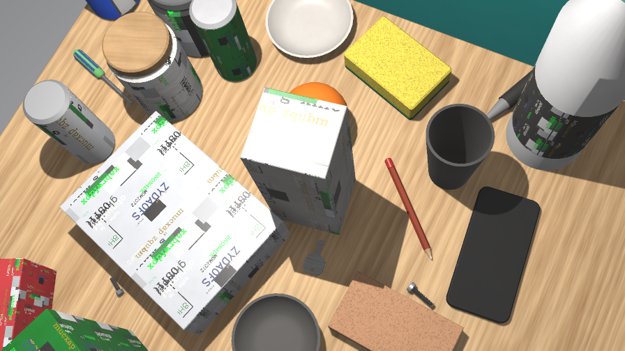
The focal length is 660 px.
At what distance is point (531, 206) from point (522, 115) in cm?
11.1

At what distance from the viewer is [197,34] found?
0.80 metres

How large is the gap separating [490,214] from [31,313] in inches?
20.53

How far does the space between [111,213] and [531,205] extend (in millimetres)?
470

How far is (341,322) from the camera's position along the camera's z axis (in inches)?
27.89

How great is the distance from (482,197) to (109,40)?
17.72 inches

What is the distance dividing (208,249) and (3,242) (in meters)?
0.28

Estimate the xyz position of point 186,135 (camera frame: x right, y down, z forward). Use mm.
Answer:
(-157, -50, 820)

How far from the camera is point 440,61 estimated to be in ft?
2.56

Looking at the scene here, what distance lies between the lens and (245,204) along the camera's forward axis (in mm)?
717

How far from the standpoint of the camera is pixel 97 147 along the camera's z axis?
2.576 ft

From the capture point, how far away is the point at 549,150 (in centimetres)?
70.5

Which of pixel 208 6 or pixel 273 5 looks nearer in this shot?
pixel 208 6

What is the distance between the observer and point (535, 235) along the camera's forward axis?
73.8 centimetres

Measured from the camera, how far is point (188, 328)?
69.0 centimetres

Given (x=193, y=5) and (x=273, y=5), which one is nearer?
(x=193, y=5)

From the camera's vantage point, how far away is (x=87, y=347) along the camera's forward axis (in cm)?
56.5

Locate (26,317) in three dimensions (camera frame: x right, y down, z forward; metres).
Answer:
(-0.309, 0.154, 0.709)

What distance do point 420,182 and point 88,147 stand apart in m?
0.39

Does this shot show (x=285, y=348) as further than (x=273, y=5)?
No

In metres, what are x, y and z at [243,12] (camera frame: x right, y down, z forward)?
(-0.092, -0.216, 0.869)
